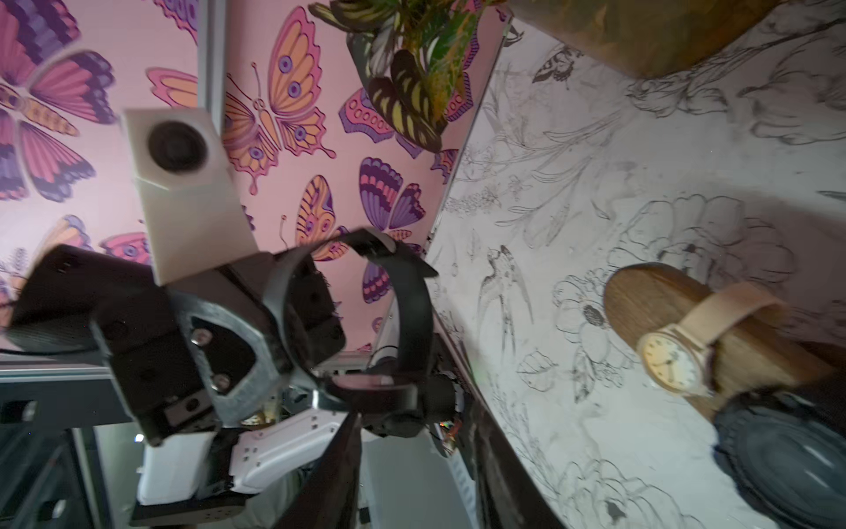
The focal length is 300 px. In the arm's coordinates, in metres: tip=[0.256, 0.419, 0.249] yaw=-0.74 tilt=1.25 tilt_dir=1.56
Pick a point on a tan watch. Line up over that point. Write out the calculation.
Tan watch: at (674, 349)
Spot straight below the gripper: (681, 405)
Offset right in the image ≈ 0.008 m (measured parallel to the ground, though from here the point appears left of the landing spot)
Offset up in the image ≈ 0.027 m
Image right, in the arm's axes = (cos(yaw), sin(yaw)) = (cos(-0.74), sin(-0.74)) = (0.738, -0.674)
Image up, in the arm's axes = (-sin(yaw), cos(yaw)) = (0.674, 0.738)
Move = offset right × image right + offset up × image up = 0.008 × (0.738, -0.674) + 0.027 × (0.674, 0.738) = (0.024, 0.015) m
New position = tip + move = (0.256, 0.419) + (0.024, 0.015) = (0.280, 0.434) m
Distance to move = √(0.024² + 0.015²) = 0.028 m
Lined up already (within 0.02 m)? 0.028 ≥ 0.02, so no
